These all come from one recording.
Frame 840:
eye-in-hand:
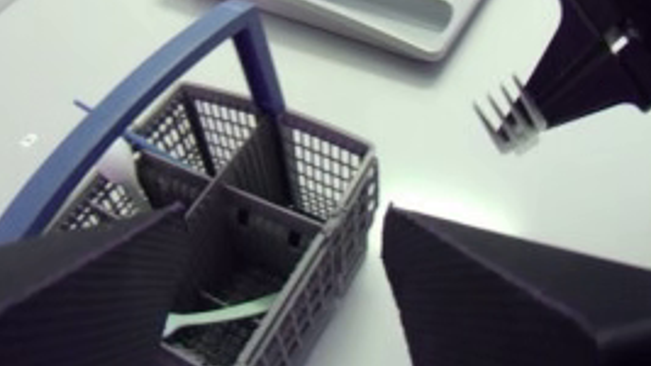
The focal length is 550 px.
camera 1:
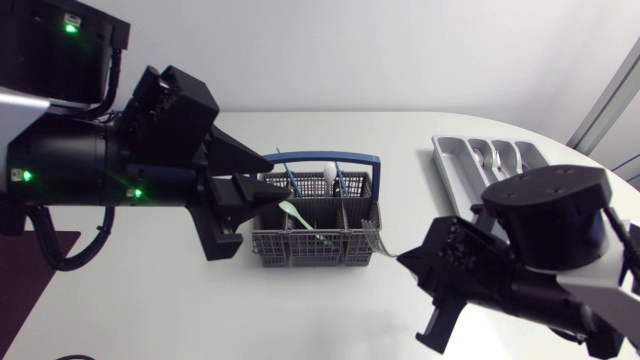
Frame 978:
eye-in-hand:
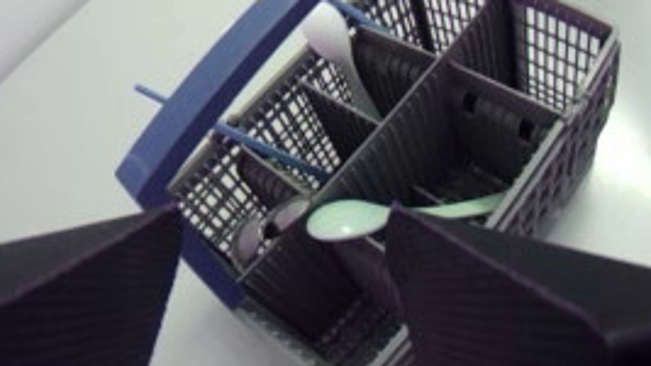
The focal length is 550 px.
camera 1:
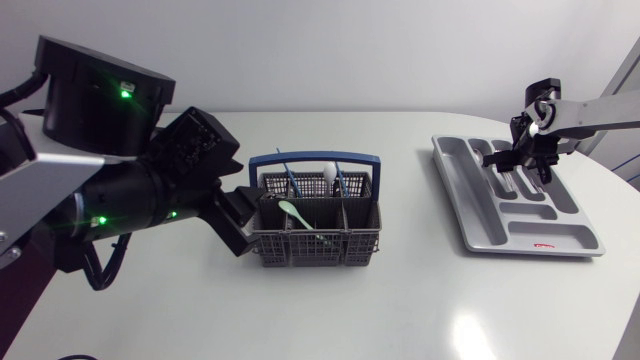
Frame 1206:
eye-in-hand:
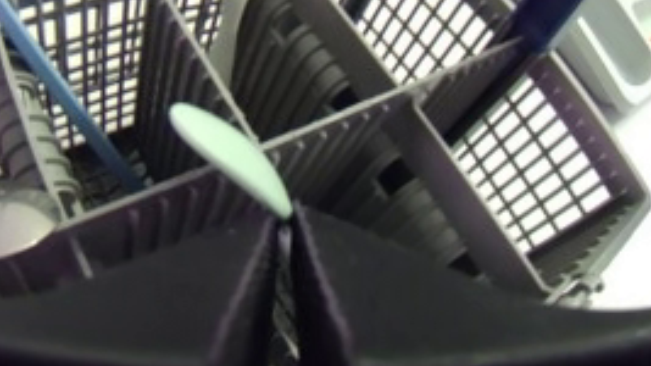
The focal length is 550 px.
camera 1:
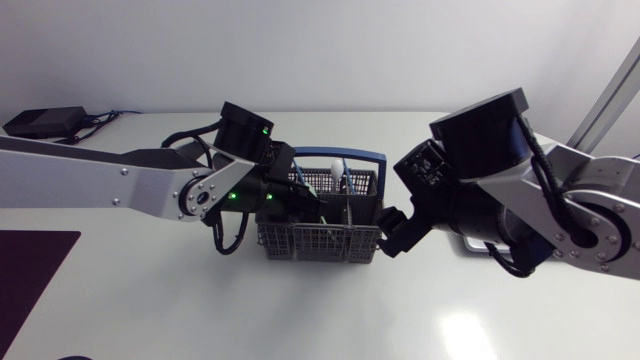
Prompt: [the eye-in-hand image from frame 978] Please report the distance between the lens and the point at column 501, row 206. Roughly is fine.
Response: 24 cm.

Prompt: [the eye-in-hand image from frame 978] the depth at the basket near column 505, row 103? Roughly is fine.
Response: Looks like 28 cm.

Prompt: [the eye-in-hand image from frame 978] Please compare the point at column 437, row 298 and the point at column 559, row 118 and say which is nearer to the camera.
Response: The point at column 437, row 298 is nearer.

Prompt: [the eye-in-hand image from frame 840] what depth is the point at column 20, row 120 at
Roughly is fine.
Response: Estimated at 53 cm.

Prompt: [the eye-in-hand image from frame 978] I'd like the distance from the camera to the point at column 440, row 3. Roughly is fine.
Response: Roughly 34 cm.

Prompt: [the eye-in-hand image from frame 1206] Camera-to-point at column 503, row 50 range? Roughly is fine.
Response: Approximately 17 cm.

